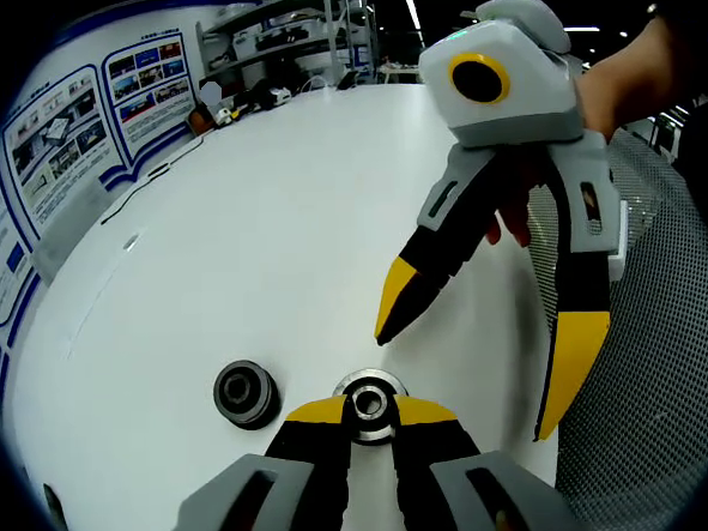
Q: What depth would a depth sensor at the camera report for the surface at 385,77? I need it in cm. Use a full sentence.
A: From where the picture was taken, the surface at 385,77 is about 386cm away.
Q: How far is the surface at 561,148 located from the surface at 187,252? I need it in cm. Use a full sentence.
A: The actual distance between the surface at 561,148 and the surface at 187,252 is close to 36cm.
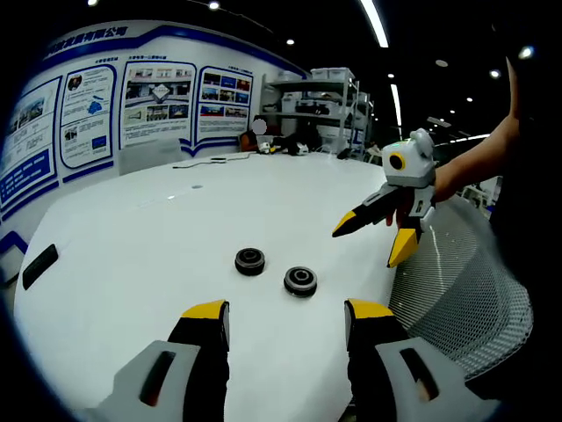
Q: What depth would a depth sensor at the camera report for the surface at 170,149? I need it in cm. Use a full sentence.
A: From where the picture was taken, the surface at 170,149 is about 94cm away.
Q: How far is the surface at 141,135 located from the surface at 212,98? I need it in cm. Use a full sentence.
A: The actual distance between the surface at 141,135 and the surface at 212,98 is close to 102cm.
